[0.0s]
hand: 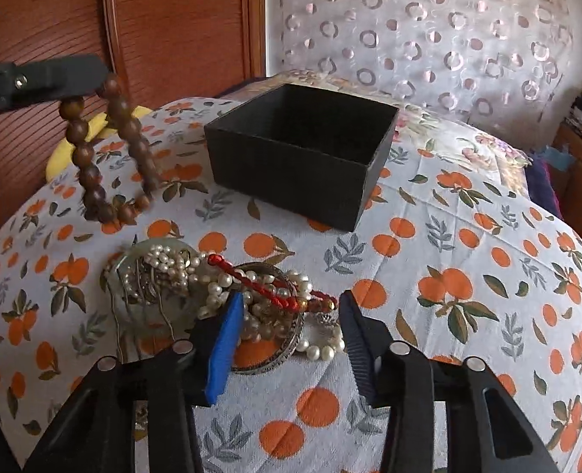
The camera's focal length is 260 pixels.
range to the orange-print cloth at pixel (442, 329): 13.5 cm
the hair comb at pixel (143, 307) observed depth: 14.4 cm
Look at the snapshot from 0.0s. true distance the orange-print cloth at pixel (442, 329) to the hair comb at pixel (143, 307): 18.6 cm
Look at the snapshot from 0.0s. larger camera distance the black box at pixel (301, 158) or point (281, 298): the black box at pixel (301, 158)
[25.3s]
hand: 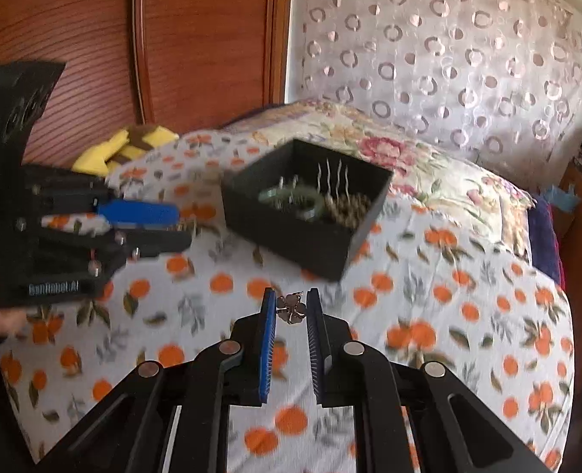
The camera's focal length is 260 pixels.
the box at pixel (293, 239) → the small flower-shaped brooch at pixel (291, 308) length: 10.0 cm
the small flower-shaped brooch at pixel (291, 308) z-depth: 12.0 cm
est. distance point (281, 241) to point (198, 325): 9.8 cm
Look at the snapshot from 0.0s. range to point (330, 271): 16.5 cm
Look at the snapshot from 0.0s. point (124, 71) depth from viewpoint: 62.0 cm
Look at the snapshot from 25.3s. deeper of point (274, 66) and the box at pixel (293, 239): point (274, 66)
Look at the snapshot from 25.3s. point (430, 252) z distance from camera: 25.4 cm
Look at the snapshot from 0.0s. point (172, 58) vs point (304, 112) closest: point (304, 112)
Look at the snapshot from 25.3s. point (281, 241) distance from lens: 22.5 cm
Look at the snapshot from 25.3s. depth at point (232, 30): 86.9 cm
